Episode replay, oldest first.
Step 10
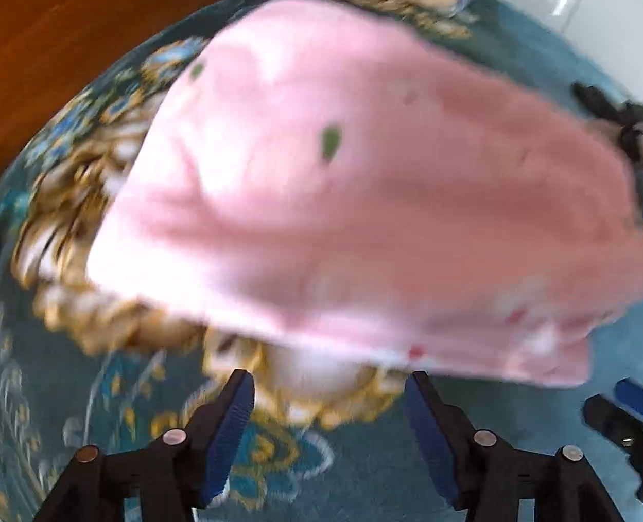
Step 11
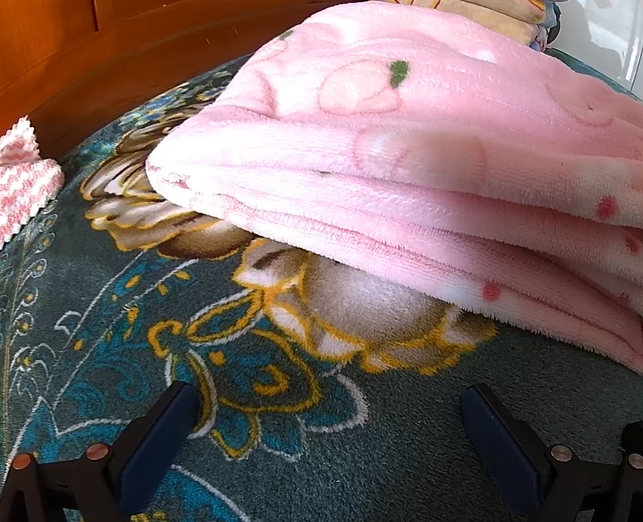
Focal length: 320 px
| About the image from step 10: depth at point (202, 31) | 32.3 centimetres |
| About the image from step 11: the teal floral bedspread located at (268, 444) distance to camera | 8.7 centimetres |
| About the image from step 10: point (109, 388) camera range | 17.5 centimetres |
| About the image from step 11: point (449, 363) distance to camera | 10.1 centimetres |
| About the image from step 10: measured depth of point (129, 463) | 5.8 centimetres |
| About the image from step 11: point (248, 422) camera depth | 9.2 centimetres |
